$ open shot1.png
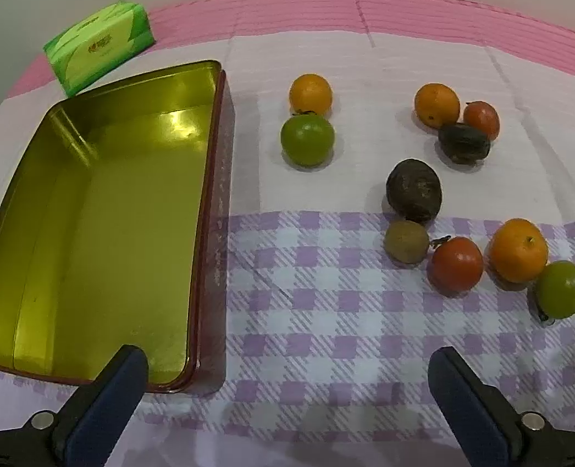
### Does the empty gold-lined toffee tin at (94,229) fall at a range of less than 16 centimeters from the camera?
No

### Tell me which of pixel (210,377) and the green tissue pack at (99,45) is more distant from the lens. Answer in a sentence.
Depth comparison of pixel (210,377) and the green tissue pack at (99,45): the farther is the green tissue pack at (99,45).

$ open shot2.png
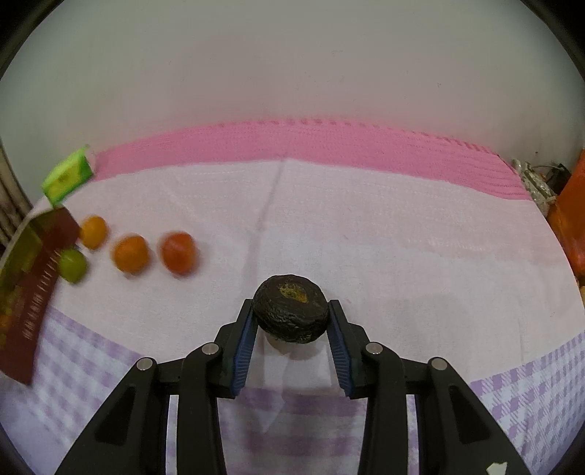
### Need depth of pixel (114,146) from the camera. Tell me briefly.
The depth of pixel (114,146) is 39.3 centimeters.

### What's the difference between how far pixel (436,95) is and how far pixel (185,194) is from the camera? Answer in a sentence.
Subtracting the depth of pixel (185,194) from that of pixel (436,95) gives 3.8 centimeters.

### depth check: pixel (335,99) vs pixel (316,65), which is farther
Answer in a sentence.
Checking pixel (335,99) against pixel (316,65), the farther from the camera turns out to be pixel (335,99).

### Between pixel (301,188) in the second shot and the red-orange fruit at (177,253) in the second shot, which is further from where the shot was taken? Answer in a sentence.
Of the red-orange fruit at (177,253) in the second shot and pixel (301,188) in the second shot, the camera is farther from pixel (301,188) in the second shot.

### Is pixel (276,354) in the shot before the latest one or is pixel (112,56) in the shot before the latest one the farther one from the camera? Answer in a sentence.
Of pixel (276,354) in the shot before the latest one and pixel (112,56) in the shot before the latest one, the one sitting further away is pixel (112,56) in the shot before the latest one.

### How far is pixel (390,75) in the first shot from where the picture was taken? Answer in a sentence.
The range from the camera to pixel (390,75) in the first shot is 28.3 centimeters.

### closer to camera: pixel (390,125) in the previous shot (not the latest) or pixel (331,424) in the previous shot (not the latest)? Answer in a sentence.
Checking pixel (390,125) in the previous shot (not the latest) against pixel (331,424) in the previous shot (not the latest), the one with less depth is pixel (331,424) in the previous shot (not the latest).

